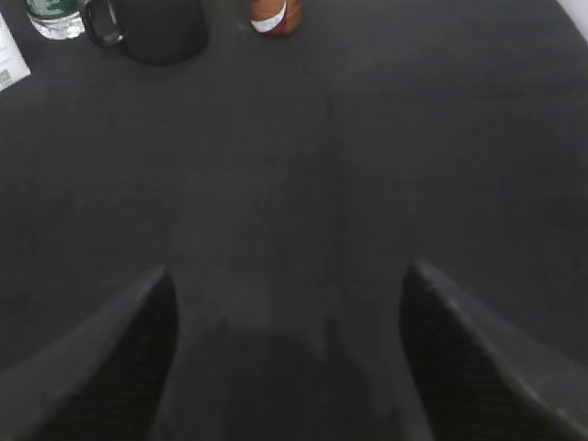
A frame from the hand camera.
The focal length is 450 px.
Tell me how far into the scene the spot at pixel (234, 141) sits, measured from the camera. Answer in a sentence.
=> The spot at pixel (234, 141) sits 37.3 cm from the camera.
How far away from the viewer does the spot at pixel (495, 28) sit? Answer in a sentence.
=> Looking through the camera, the spot at pixel (495, 28) is about 45.9 cm away.
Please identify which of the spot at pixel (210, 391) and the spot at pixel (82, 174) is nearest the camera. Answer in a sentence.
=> The nearer to the camera, of the spot at pixel (210, 391) and the spot at pixel (82, 174), is the spot at pixel (210, 391).
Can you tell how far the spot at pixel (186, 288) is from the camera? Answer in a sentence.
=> The spot at pixel (186, 288) has a depth from the camera of 28.8 cm.
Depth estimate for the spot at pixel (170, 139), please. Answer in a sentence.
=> The spot at pixel (170, 139) sits 37.8 cm from the camera.
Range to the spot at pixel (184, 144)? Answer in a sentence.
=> The spot at pixel (184, 144) appears at a camera distance of 37.3 cm.
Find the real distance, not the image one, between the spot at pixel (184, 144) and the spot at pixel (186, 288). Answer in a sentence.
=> The distance of the spot at pixel (184, 144) from the spot at pixel (186, 288) is about 13.6 cm.
